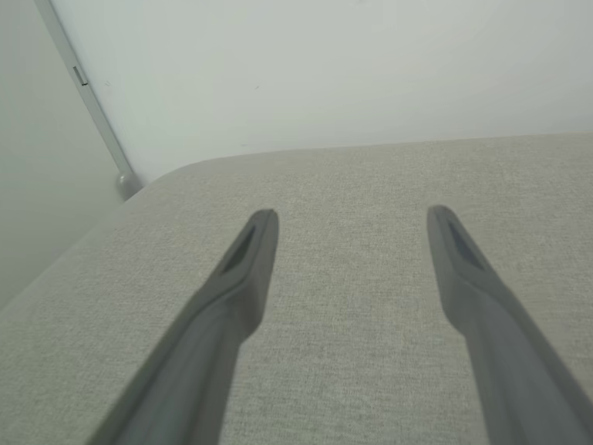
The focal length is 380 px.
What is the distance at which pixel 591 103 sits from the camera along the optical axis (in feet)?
1.692

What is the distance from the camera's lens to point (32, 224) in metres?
0.733

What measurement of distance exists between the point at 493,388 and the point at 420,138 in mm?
641

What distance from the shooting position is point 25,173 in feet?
2.350

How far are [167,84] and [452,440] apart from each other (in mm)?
754

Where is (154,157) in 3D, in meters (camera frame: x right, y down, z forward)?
(-0.302, -0.143, 0.882)

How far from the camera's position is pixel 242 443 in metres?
0.212

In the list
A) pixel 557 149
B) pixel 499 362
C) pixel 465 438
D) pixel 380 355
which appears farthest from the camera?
pixel 557 149

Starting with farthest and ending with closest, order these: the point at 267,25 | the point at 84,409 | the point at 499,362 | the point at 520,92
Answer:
the point at 267,25 → the point at 520,92 → the point at 84,409 → the point at 499,362

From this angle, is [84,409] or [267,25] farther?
[267,25]

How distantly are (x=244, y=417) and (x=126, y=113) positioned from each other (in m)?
0.760

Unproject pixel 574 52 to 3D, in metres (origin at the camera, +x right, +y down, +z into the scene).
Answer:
(0.419, -0.259, 0.484)

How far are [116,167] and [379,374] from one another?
828 mm

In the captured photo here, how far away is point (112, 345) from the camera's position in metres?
0.296

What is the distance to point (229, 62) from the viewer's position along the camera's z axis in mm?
685

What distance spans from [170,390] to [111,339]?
0.261 meters

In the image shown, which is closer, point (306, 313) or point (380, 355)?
point (380, 355)

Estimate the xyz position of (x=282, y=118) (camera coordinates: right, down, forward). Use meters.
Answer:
(-0.025, -0.198, 0.721)

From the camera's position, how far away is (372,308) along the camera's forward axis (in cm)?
25.3

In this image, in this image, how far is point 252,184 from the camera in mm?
452

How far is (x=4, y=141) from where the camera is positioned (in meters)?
0.680

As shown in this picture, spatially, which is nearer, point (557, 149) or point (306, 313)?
point (306, 313)

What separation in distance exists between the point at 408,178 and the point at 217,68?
18.67 inches
